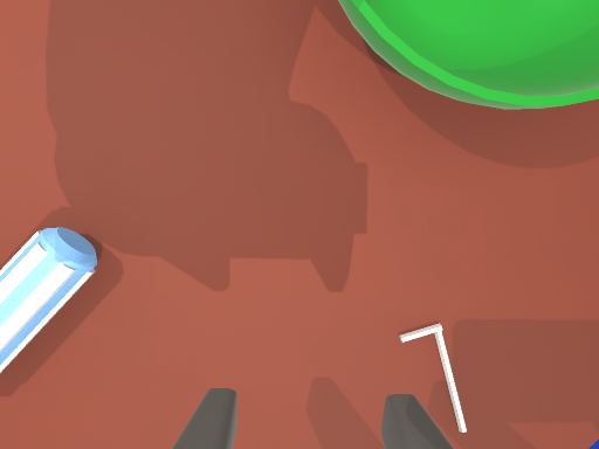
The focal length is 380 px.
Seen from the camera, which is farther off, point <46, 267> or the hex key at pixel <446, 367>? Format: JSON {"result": "hex key at pixel <446, 367>"}
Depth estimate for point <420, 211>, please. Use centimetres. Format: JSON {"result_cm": 15.7}
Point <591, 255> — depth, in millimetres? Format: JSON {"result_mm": 164}
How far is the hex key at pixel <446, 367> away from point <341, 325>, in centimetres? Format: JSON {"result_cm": 4.8}
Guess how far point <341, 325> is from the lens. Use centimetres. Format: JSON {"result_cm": 15.5}
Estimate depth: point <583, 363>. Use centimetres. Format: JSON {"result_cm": 16.6}
